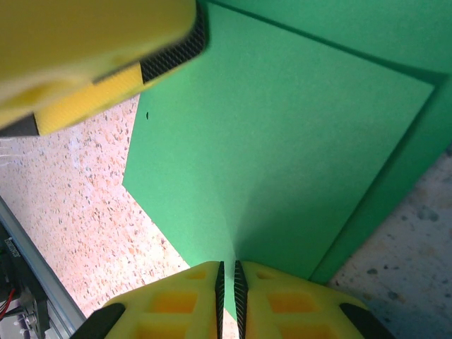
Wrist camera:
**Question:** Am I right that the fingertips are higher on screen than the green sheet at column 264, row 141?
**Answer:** no

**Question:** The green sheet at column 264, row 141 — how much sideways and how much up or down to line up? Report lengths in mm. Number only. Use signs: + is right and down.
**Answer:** 9, -46

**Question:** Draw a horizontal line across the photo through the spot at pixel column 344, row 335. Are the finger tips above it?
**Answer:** yes

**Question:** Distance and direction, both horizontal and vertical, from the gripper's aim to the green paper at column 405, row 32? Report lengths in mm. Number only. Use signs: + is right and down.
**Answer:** 32, -73

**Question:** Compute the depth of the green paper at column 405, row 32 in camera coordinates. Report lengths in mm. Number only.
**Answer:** 51

